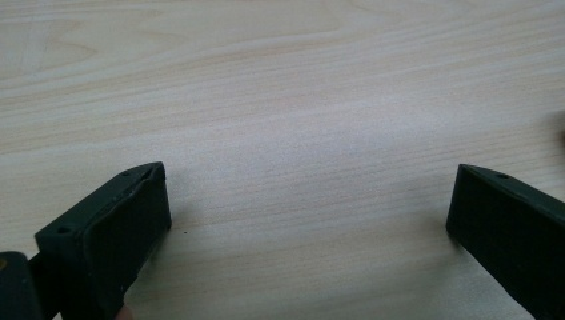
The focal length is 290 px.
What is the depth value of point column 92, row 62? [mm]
about 130 millimeters
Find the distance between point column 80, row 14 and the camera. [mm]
about 143 millimeters
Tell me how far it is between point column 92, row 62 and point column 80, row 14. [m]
about 0.035 meters
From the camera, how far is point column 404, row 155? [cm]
about 10.9 centimeters
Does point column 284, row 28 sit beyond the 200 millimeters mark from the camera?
no
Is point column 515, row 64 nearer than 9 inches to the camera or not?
yes
